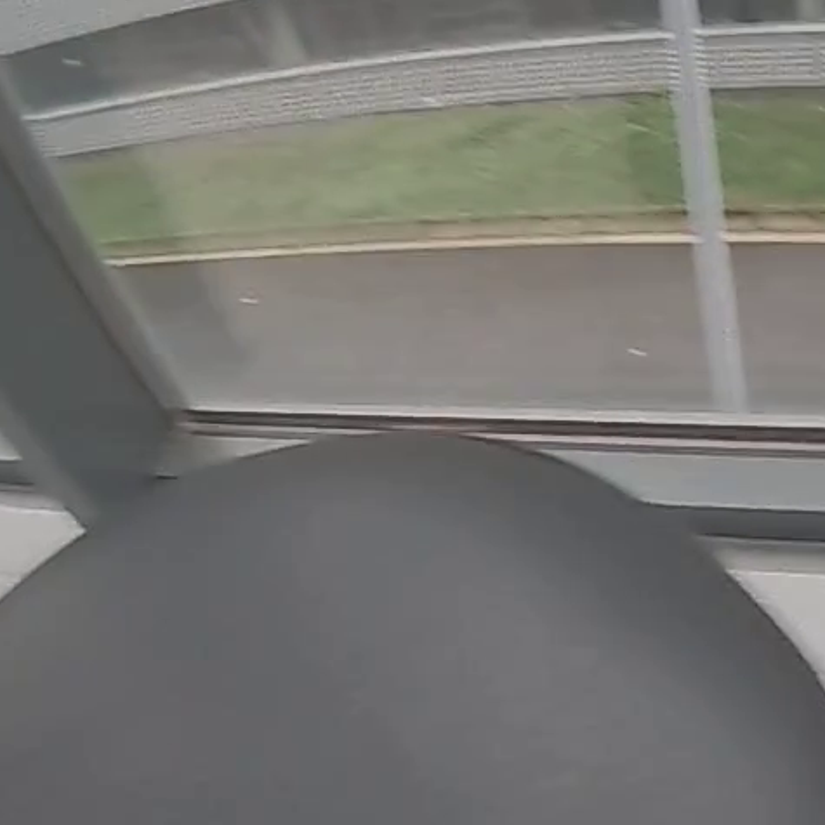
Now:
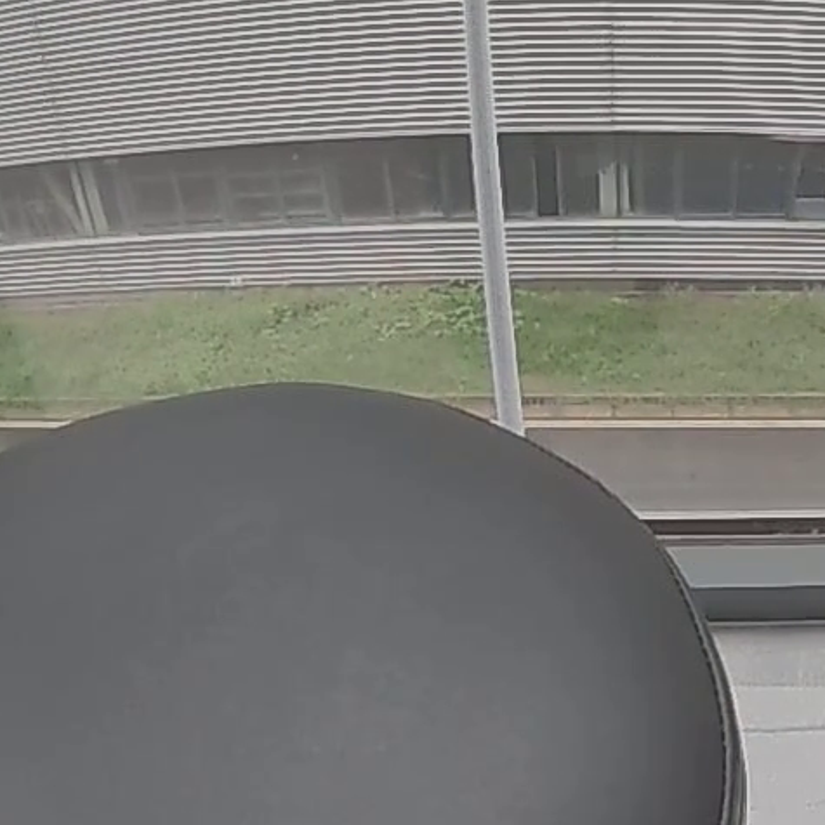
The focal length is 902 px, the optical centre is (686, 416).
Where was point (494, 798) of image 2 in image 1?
out of view
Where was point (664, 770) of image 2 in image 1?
out of view
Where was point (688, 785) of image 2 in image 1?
out of view
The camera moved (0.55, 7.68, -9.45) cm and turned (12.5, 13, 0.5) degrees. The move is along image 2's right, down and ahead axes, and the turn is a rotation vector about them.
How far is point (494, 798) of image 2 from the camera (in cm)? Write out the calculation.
Same point in image 1: out of view, so can't triangulate
Depth ≈ 18.5 cm
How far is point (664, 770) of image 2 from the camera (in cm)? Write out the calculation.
Same point in image 1: out of view, so can't triangulate
Depth ≈ 19.8 cm
